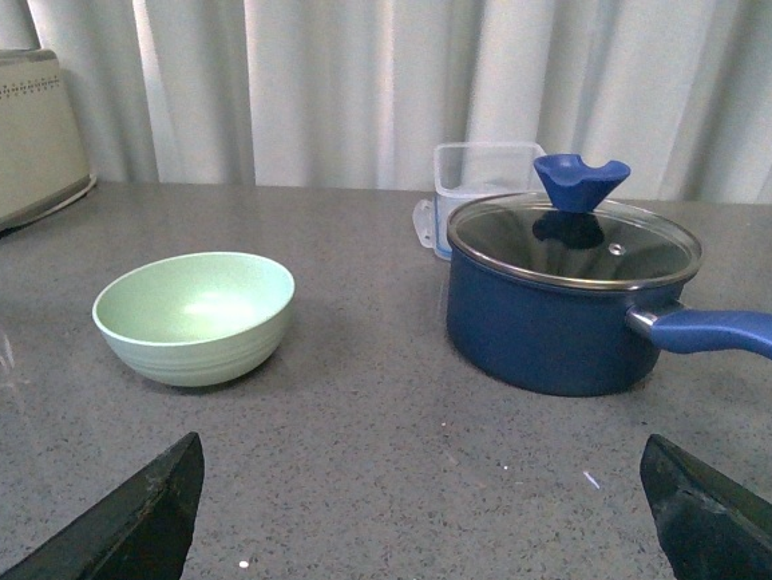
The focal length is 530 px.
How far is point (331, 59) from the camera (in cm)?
71.2
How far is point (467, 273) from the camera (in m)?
0.37
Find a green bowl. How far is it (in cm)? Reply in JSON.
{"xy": [190, 320], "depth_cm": 42.7}
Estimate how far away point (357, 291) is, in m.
0.50
